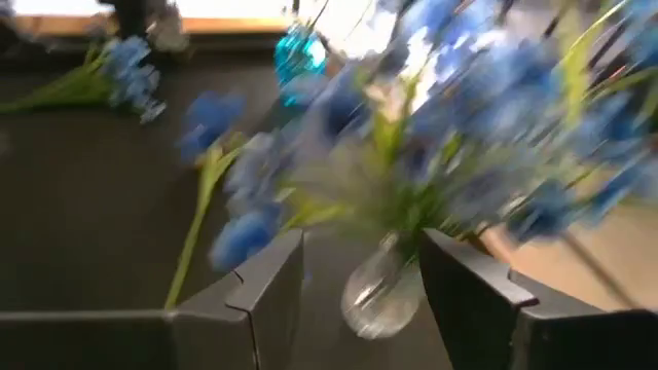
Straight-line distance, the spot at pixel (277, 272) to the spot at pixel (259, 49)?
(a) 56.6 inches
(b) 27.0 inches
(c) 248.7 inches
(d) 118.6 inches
b
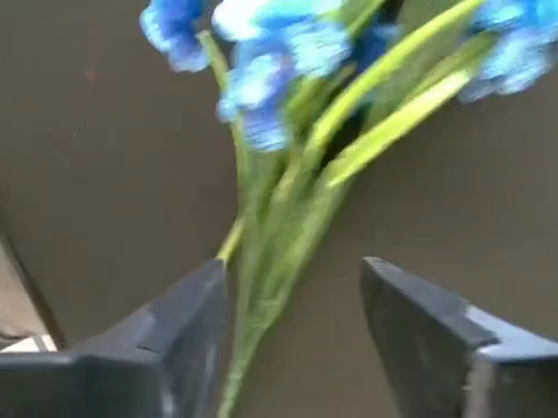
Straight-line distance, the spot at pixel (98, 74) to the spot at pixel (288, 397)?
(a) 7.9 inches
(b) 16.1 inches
a
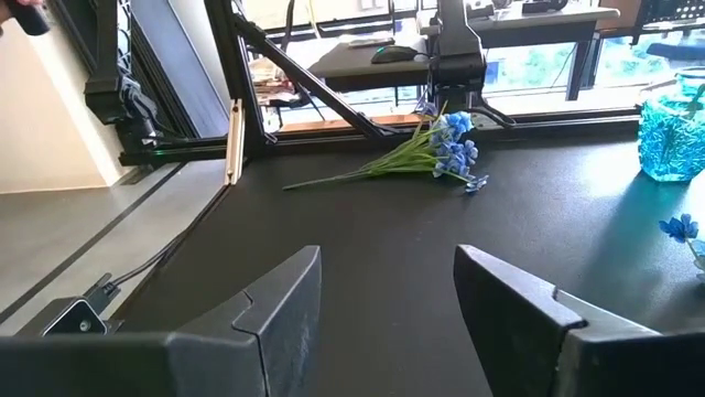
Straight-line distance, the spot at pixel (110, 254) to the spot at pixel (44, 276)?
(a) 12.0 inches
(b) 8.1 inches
a
